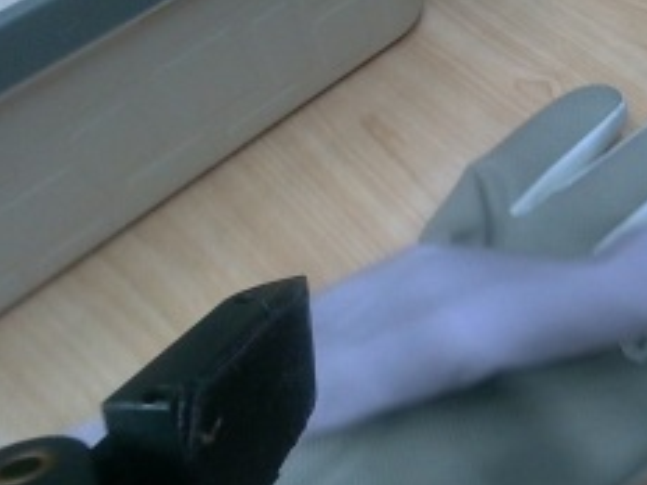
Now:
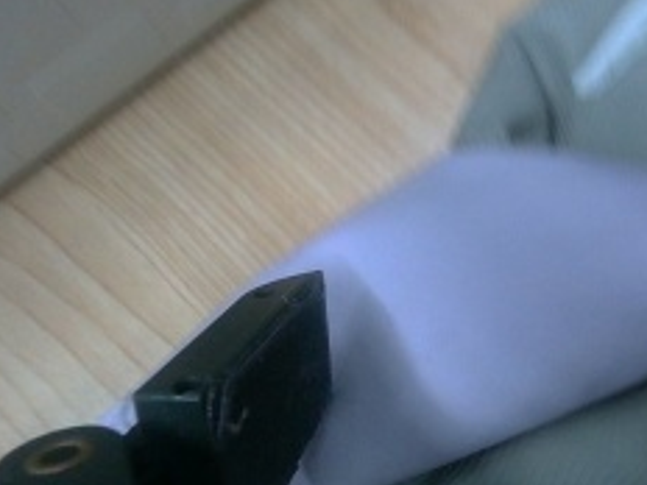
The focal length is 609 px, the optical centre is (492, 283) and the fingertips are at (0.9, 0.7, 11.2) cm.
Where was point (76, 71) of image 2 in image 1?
[157, 170]
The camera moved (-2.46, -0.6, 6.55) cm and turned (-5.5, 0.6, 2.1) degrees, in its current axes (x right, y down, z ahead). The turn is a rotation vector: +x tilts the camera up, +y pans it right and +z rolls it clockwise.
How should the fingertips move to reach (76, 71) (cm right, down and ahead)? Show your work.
In image 1: (157, 170)
Lens distortion: small
With the camera's turn undone = (157, 170) rotated by (5.5, -0.6, -2.1) degrees = (136, 120)
Shift in x = 136 - 76 = 60 px
Pixels from centre = 136 - 492 = -356 px
Depth = (focal length * move right - pixels from centre * move ahead) / shift = (609 * (-2.46) - (-356) * 6.55) / 60 = (-1498.14 - (-2331.8)) / 60 = 833.66 / 60 = 13.9 cm
Right of the camera = (x - centre x) * depth / focal length = (76 - 492) * 13.9 / 609 = -9.5 cm
Down from the camera = (y - centre y) * depth / focal length = (71 - 283) * 13.9 / 609 = -4.8 cm
From the fingertips = (right, down, depth) - fingertips = (-9.5, -4.8, 13.9) - (0.9, 0.7, 11.2) = (-10.4, -5.5, 2.7) cm
Is that point where the fingertips would close? no
